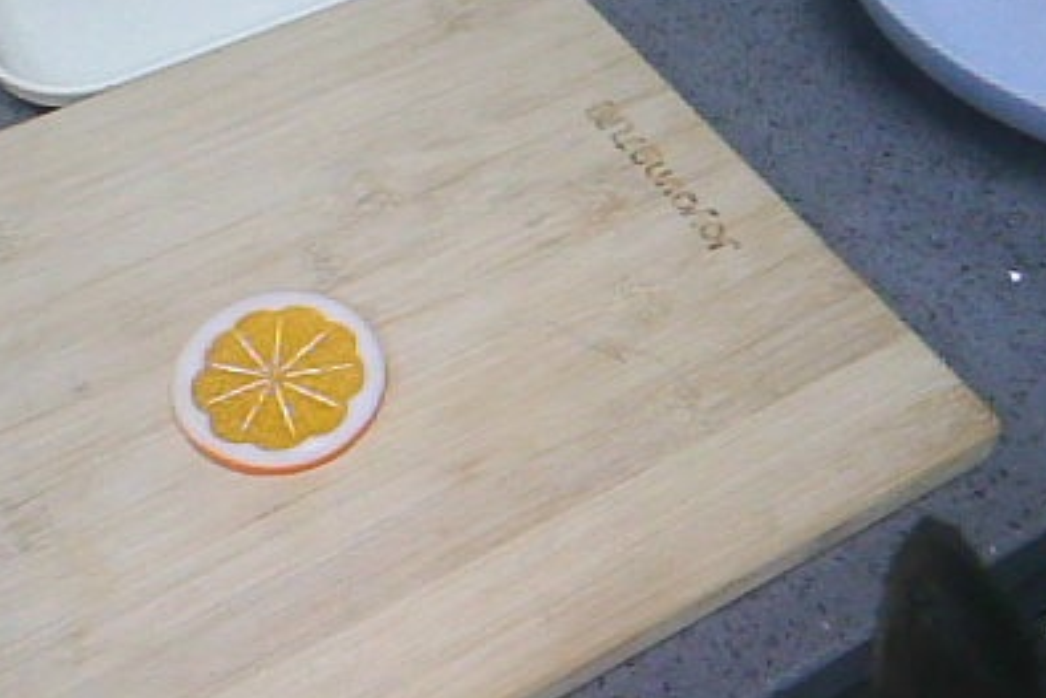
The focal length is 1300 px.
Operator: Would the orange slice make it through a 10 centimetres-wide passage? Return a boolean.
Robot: true
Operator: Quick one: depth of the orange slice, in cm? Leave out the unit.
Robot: 34.9
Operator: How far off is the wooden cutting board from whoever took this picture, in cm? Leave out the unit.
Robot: 34.6
